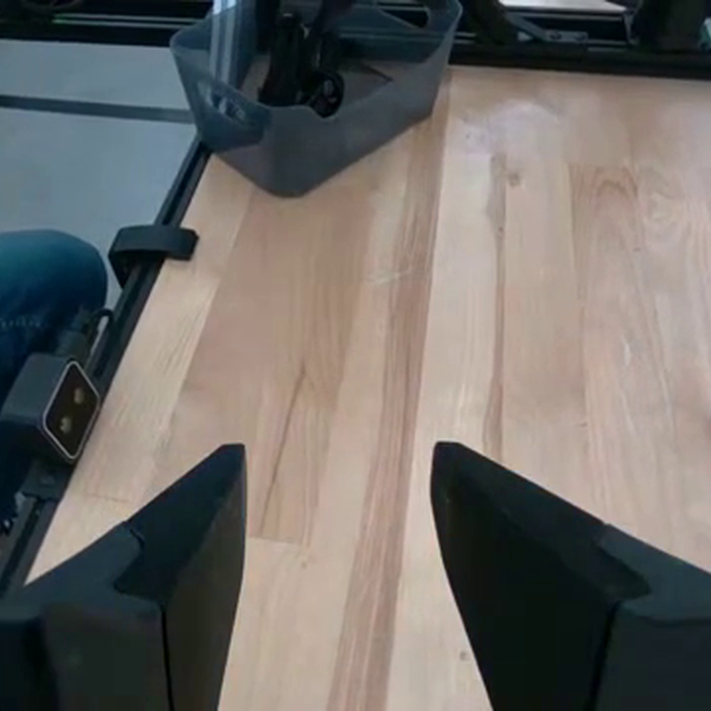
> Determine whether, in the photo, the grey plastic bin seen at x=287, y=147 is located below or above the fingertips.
Above.
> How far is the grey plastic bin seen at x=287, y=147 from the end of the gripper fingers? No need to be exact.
About 15 in.
